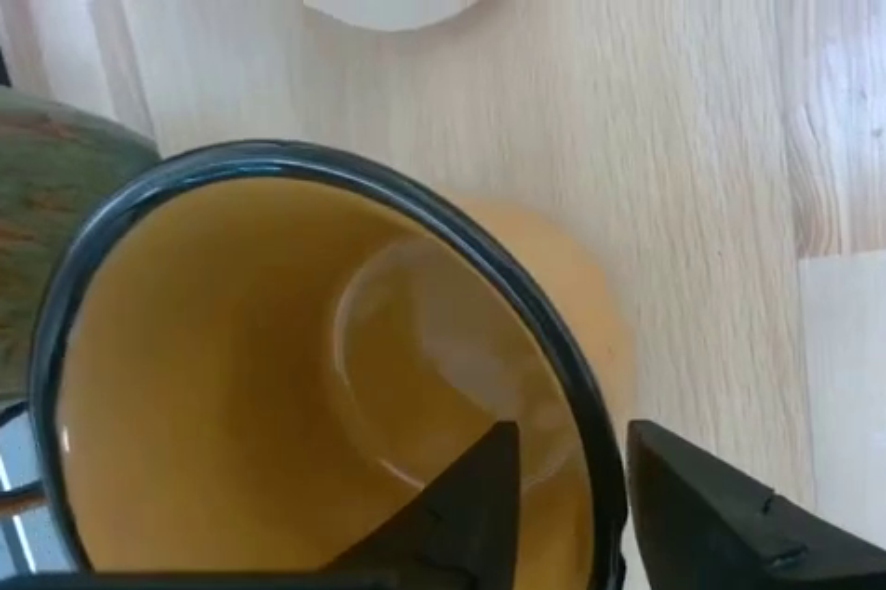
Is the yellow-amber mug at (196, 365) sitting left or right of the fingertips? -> left
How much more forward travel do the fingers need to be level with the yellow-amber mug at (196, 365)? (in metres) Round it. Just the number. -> 0.03
